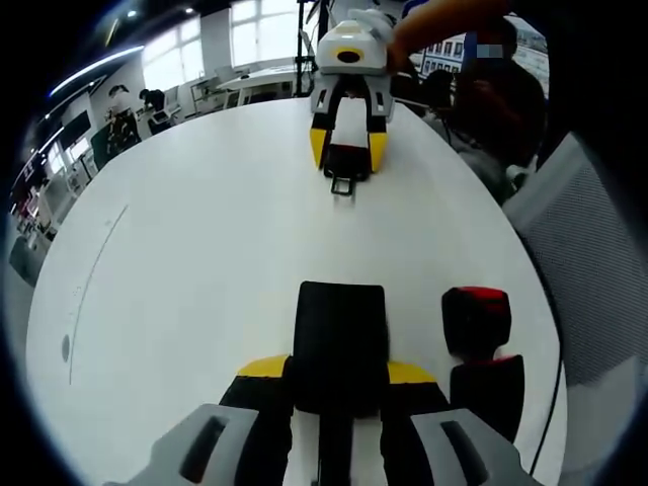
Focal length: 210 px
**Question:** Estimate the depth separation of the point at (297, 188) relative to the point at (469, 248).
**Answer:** 3.9 centimeters.

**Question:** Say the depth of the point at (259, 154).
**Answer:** Its depth is about 26.7 centimeters.

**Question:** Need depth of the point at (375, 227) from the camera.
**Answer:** 18.9 centimeters or so.

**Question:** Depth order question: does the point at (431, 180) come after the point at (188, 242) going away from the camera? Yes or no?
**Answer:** yes

